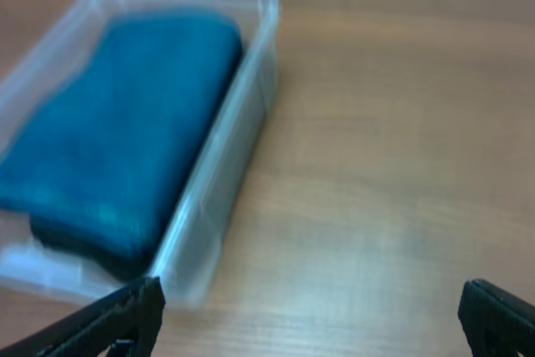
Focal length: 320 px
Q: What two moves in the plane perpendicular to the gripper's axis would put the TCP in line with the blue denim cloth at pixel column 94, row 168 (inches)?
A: Left by 8.2 in, down by 1.9 in.
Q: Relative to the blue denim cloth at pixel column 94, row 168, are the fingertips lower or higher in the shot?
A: Lower.
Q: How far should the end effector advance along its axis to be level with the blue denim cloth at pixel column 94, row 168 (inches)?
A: 8.2 in.
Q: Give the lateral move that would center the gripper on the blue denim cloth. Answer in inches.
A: Left by 8.2 in.
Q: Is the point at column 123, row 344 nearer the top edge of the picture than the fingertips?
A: No.
